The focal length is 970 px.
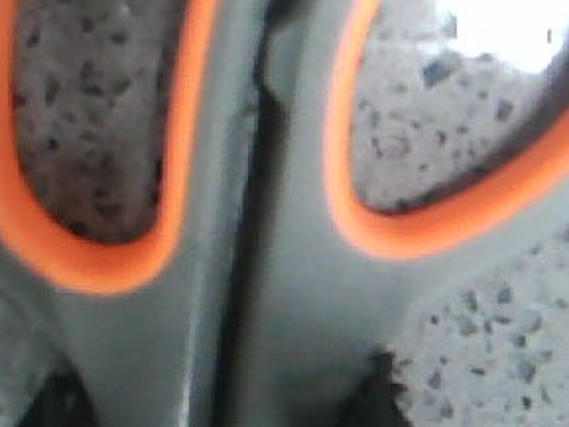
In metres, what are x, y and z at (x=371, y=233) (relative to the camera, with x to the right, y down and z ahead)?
(0.009, 0.002, 0.107)

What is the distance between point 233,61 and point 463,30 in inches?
1.07

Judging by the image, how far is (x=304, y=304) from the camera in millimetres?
108

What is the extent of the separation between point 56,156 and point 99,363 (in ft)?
0.083

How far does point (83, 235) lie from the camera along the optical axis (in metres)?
0.117

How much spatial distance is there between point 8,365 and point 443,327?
0.055 meters

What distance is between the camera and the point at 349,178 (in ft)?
0.380

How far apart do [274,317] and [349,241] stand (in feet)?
0.039

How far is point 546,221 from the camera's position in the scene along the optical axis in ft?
0.366

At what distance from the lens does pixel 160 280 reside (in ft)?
0.346

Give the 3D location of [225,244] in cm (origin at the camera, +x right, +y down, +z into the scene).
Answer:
(-0.7, 0.4, 10.8)

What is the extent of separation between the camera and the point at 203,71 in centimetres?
10.3

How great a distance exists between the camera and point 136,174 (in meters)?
0.115

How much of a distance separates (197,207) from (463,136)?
0.033 metres

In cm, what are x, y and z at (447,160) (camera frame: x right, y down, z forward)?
(1.9, -0.6, 11.5)

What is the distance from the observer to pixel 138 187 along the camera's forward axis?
11.6 centimetres

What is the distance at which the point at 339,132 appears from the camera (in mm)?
103
